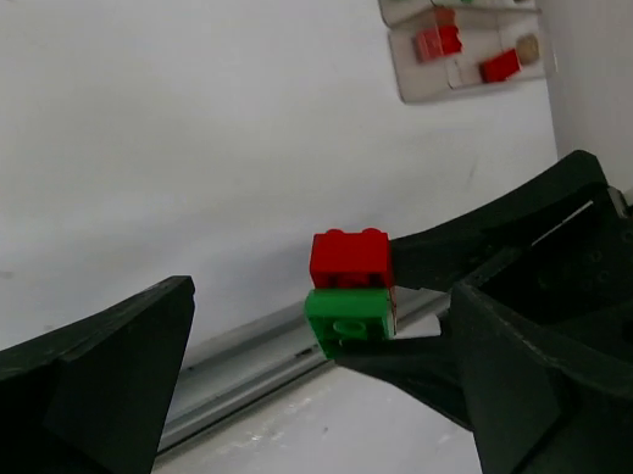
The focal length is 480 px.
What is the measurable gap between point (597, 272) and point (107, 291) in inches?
10.90

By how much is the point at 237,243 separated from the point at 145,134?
10.1cm

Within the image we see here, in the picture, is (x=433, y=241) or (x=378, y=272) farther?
(x=433, y=241)

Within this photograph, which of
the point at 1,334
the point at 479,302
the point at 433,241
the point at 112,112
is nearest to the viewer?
the point at 479,302

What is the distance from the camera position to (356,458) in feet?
1.43

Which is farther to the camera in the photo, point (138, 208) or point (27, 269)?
point (138, 208)

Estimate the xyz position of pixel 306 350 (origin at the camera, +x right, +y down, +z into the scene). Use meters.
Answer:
(-0.008, 0.100, 0.424)

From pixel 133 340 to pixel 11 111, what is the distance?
238 millimetres

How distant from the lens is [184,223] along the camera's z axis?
345 mm

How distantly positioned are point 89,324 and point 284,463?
0.33m

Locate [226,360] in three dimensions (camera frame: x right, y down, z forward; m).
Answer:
(-0.069, 0.094, 0.369)

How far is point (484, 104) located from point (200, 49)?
37.6 centimetres

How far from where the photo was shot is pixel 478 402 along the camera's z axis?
0.378ft

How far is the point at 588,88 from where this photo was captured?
0.69m

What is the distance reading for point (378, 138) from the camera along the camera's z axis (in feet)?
1.54

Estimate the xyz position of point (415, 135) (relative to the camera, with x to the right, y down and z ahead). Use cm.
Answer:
(10.5, -10.7, 50.2)

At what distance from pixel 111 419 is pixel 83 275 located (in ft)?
0.75

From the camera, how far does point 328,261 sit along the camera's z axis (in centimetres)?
19.4

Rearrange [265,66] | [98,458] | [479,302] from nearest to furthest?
[98,458], [479,302], [265,66]

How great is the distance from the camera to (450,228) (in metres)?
0.22

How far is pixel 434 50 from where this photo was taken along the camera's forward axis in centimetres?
44.7

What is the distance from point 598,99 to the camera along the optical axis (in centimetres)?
68.6

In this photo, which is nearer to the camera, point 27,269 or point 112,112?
point 27,269
